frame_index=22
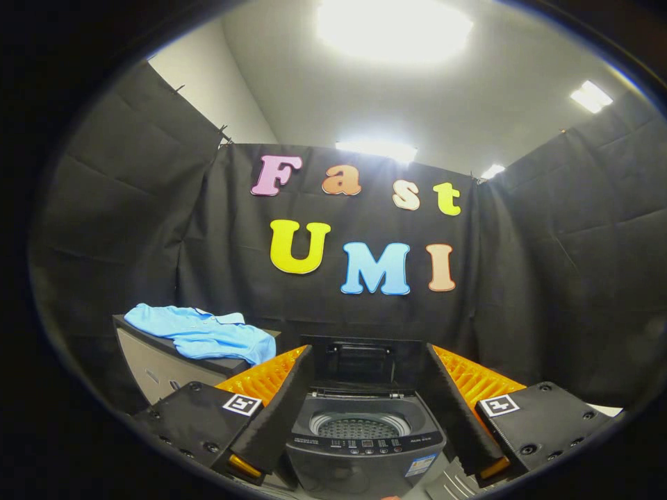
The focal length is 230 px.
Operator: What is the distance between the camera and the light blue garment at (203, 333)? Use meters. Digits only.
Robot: 0.375
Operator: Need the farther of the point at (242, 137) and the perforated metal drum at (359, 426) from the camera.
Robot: point at (242, 137)
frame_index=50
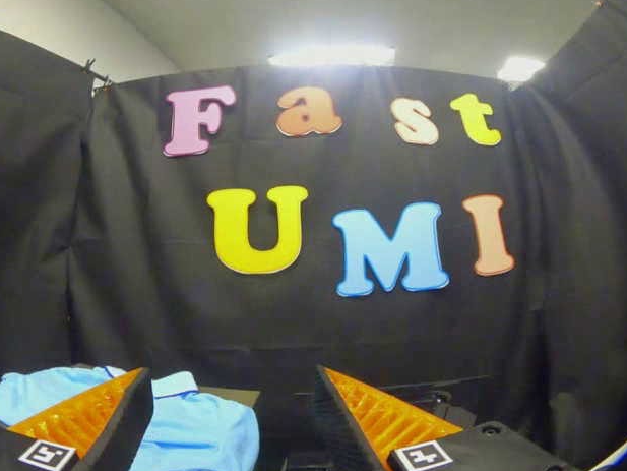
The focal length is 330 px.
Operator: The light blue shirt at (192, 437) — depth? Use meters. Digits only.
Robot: 0.268
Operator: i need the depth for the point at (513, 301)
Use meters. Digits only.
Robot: 0.967
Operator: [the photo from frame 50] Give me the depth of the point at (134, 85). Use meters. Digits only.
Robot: 1.104
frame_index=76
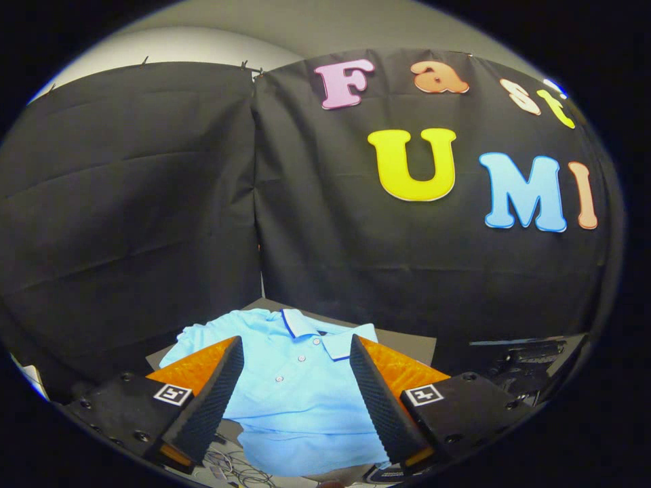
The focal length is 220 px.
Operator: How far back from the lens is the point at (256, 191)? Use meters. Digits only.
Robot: 0.853
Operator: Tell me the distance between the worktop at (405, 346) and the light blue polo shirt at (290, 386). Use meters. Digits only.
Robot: 0.182
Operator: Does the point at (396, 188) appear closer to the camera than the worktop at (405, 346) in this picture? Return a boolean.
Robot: false
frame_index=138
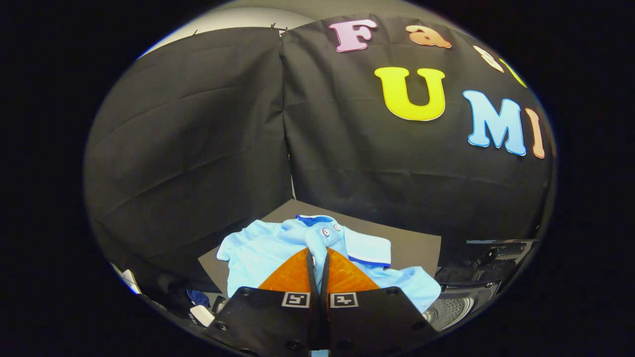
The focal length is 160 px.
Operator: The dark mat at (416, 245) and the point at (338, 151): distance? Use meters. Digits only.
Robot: 0.640
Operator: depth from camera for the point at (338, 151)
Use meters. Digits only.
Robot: 0.782
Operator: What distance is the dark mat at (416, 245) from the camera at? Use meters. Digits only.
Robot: 0.228
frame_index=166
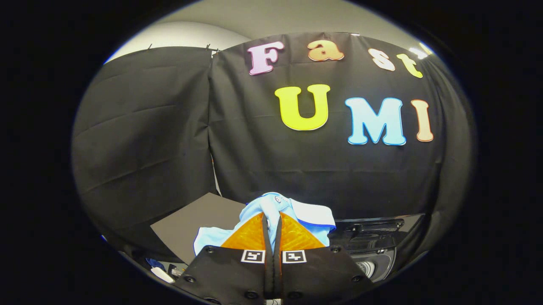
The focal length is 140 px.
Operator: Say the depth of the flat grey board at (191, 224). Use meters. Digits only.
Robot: 0.297
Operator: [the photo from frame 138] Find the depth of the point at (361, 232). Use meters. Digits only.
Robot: 0.286
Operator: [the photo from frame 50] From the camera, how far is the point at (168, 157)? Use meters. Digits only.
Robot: 1.058
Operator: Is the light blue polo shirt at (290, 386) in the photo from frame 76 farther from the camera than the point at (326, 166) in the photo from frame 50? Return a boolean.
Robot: false
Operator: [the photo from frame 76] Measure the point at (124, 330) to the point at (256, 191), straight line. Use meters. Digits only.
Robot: 0.804
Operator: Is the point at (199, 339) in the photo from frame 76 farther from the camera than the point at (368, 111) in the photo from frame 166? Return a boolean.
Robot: false
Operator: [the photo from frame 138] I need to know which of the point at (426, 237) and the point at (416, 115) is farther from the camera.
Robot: point at (416, 115)
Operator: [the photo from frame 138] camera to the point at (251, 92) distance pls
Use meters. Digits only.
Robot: 0.584
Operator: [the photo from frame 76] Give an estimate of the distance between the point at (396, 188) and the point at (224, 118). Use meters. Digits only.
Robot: 0.759
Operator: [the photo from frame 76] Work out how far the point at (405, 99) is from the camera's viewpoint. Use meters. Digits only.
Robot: 0.650
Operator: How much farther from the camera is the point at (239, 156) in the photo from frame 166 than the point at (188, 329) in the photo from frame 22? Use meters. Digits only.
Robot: 0.524
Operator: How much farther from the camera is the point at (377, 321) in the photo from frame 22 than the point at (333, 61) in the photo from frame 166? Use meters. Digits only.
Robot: 0.456
